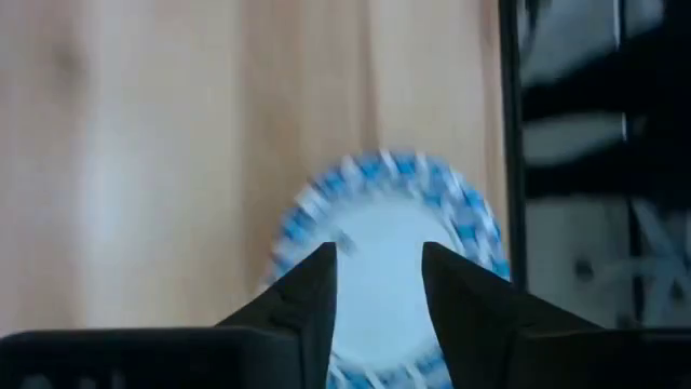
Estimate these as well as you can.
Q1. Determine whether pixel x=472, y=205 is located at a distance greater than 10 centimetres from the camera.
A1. Yes

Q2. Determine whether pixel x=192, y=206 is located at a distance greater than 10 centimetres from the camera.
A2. Yes

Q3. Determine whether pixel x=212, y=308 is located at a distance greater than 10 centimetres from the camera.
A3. Yes

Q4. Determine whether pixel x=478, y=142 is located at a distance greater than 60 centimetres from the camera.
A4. No

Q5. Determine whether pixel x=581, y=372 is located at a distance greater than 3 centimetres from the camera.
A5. Yes

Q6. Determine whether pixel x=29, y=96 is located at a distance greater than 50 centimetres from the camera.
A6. No

